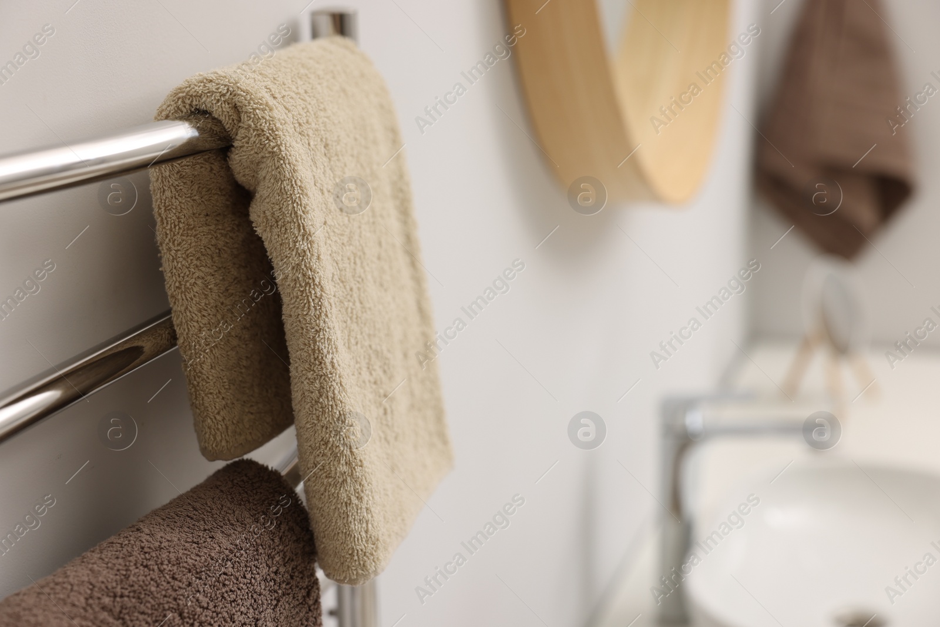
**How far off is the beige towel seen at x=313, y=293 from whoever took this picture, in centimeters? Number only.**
55.1

